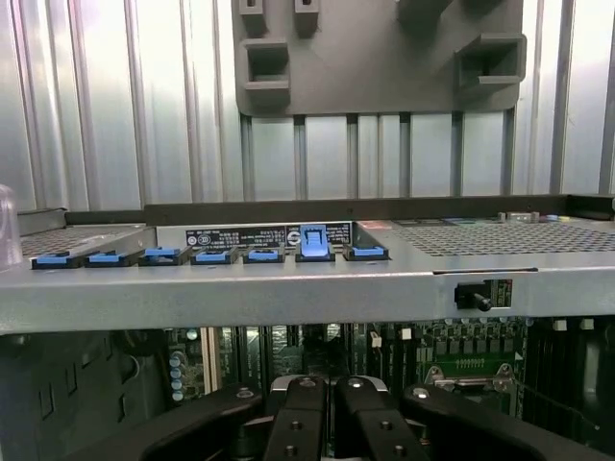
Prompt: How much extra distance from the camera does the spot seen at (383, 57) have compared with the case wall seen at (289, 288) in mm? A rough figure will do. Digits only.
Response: 147

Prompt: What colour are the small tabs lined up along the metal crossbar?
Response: Blue

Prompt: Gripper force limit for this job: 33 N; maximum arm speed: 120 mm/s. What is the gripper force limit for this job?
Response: The gripper force limit is 33 N.

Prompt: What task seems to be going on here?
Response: A gripper seems to be working on the inside of an open computer or server chassis.

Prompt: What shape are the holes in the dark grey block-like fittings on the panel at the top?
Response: Roughly rectangular

